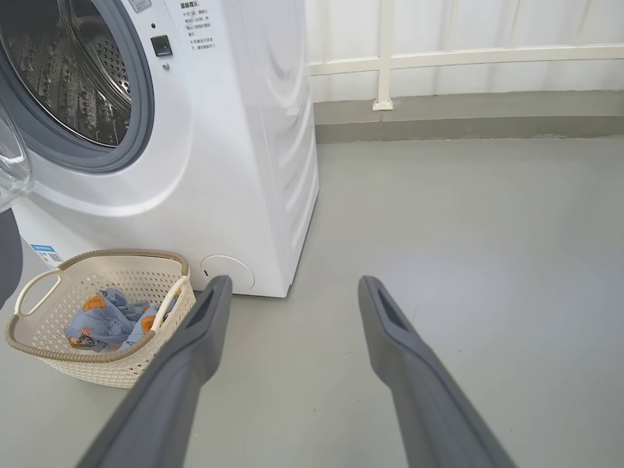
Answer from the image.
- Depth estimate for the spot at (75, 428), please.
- About 45.0 centimeters.
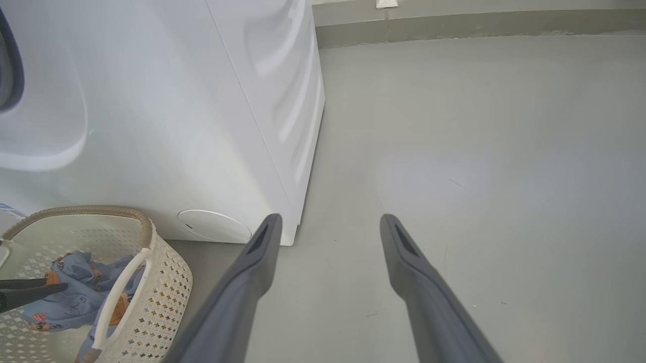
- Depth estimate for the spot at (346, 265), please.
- About 36.9 centimeters.
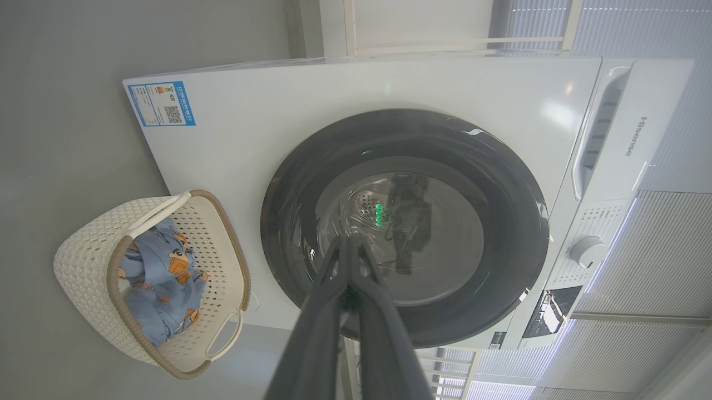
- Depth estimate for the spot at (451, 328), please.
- About 50.6 centimeters.
